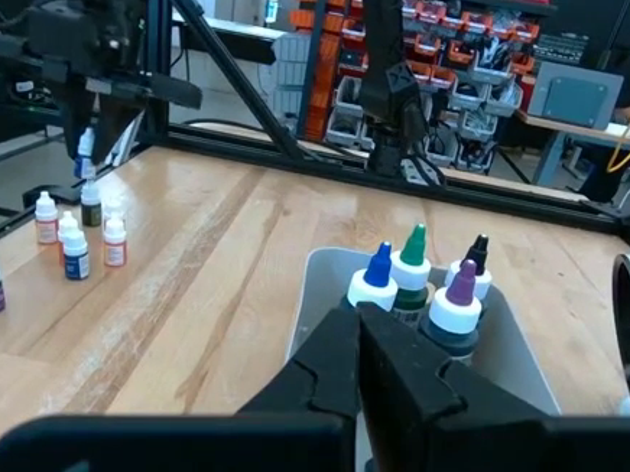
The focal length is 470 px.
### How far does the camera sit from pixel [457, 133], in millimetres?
I'd say 2188 mm.

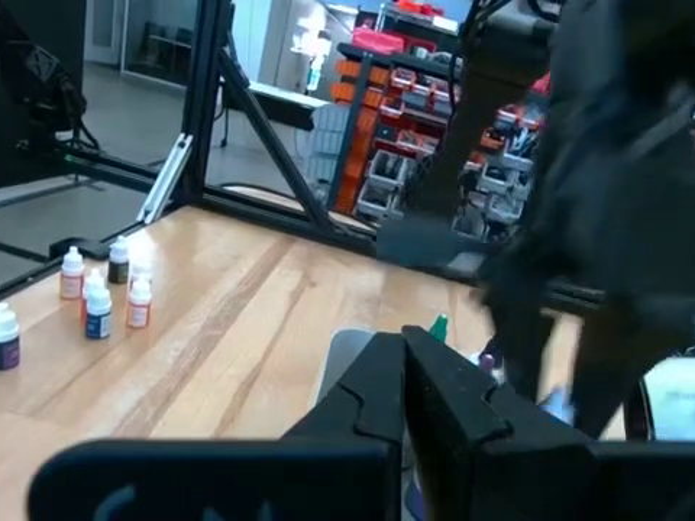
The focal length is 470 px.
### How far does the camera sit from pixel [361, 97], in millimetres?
I'd say 2472 mm.

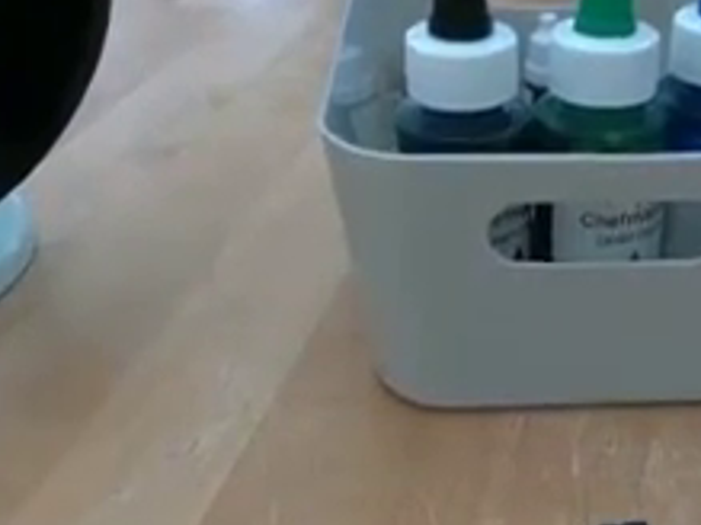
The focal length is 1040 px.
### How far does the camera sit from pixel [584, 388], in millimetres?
I'd say 275 mm.

